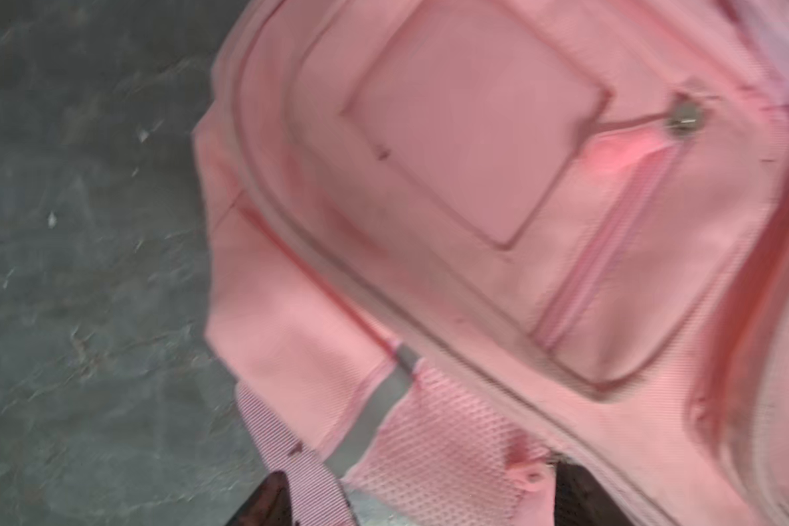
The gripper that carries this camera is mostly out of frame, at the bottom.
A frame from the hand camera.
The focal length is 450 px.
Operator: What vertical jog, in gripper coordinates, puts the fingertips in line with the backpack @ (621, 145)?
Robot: It's 0.045 metres up.
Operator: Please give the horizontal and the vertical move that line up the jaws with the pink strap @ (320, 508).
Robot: That's 0.053 metres left and 0.118 metres down.
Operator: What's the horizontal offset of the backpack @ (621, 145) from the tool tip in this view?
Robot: 0.074 metres right, more or less.
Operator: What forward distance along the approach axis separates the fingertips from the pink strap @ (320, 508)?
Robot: 0.082 metres more.
